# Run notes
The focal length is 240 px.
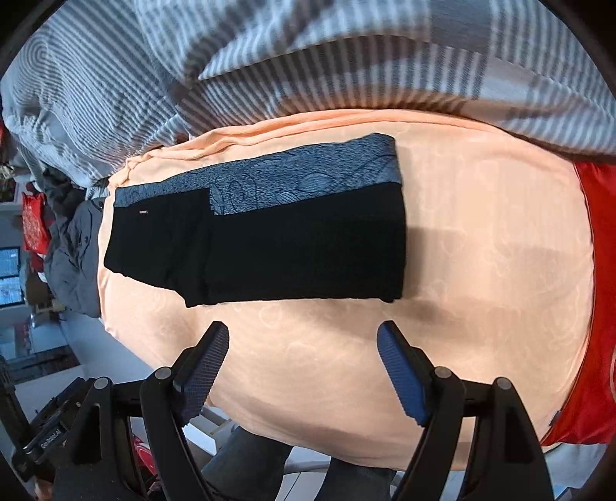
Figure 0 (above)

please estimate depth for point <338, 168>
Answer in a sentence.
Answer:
Along the camera's viewing axis, point <338, 168> is 24.1cm out.
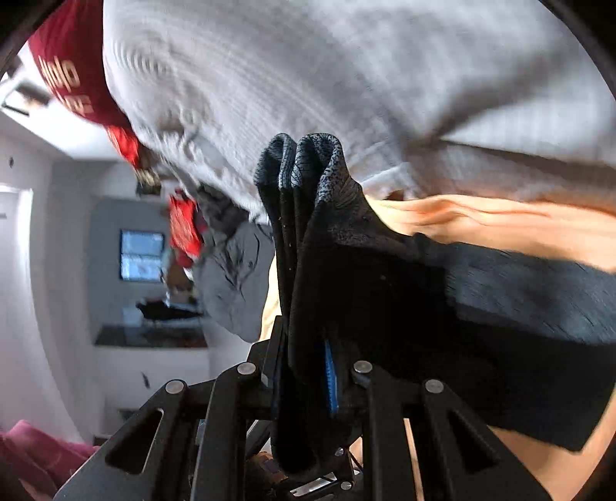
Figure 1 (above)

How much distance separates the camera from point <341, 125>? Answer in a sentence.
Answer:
Point <341, 125> has a depth from the camera of 25.0cm.
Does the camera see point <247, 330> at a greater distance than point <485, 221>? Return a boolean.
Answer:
True
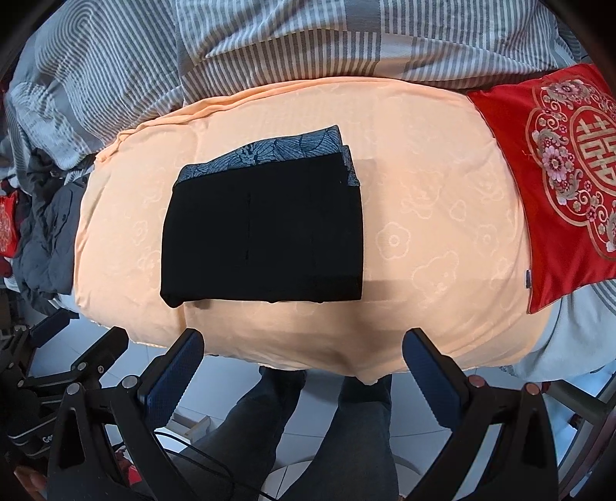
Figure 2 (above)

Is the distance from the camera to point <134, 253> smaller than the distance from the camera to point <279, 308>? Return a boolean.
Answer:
False
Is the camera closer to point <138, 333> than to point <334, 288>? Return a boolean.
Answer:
False
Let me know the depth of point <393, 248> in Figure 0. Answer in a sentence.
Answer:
The scene depth at point <393, 248> in Figure 0 is 22.6cm.
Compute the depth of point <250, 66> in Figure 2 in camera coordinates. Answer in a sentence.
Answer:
Looking through the camera, point <250, 66> in Figure 2 is about 26.9cm away.
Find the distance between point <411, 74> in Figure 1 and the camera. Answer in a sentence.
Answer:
The estimated depth of point <411, 74> in Figure 1 from the camera is 13.4cm.
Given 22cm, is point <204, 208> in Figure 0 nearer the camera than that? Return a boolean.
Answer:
False
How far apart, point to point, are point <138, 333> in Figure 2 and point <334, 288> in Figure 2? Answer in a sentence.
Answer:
Taking depth into account, point <138, 333> in Figure 2 and point <334, 288> in Figure 2 are 33.2cm apart.
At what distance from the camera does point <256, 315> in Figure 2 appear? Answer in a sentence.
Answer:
The depth of point <256, 315> in Figure 2 is 27.5cm.
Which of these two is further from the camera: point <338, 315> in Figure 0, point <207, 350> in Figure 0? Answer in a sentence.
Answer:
Looking at point <338, 315> in Figure 0 and point <207, 350> in Figure 0, the one further back is point <338, 315> in Figure 0.
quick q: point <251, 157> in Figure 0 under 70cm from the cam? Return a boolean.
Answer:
True
